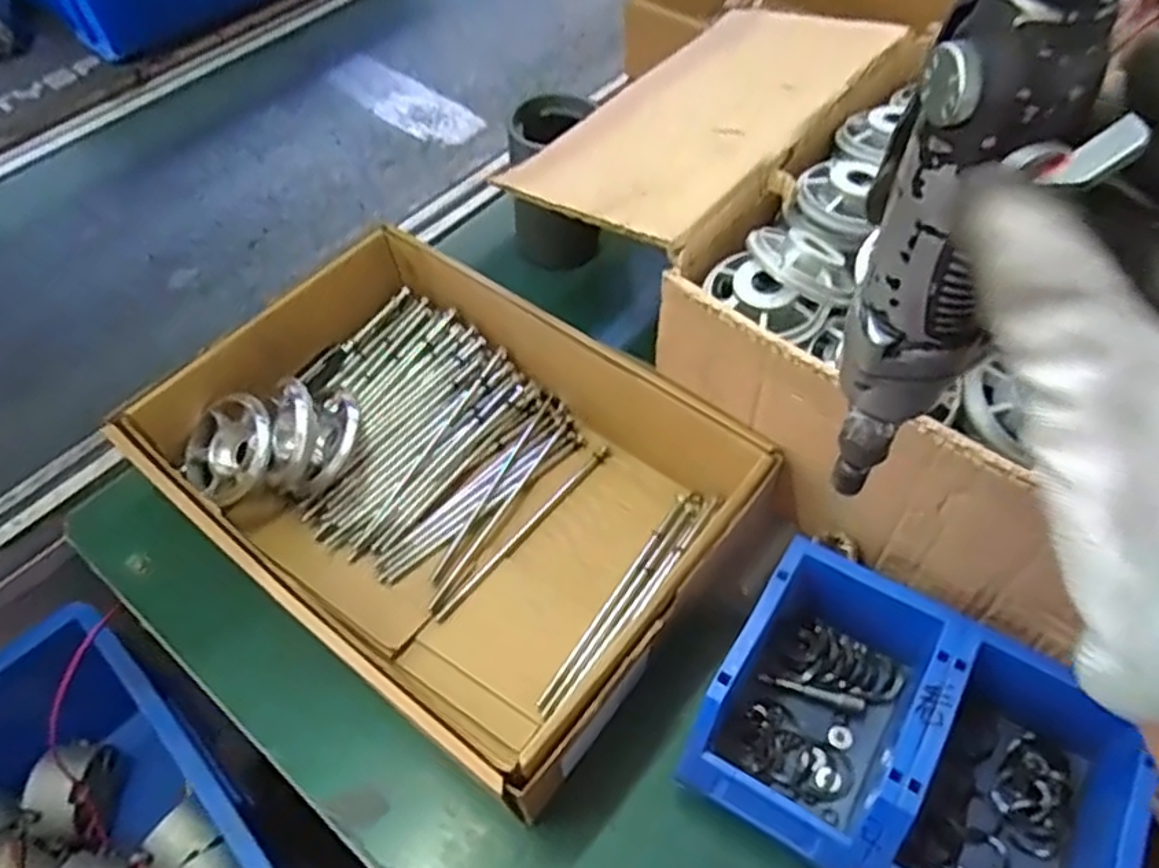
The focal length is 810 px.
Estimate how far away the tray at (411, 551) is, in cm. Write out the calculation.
Edge pixels: (219, 339), (628, 696)
Physical size ≈ 37.9 cm
Apparent size = √((628 - 219)² + (696 - 339)²) = 543 px
Depth = focal length · physical size / apparent size = 810 · 37.9 / 543 = 56.5 cm
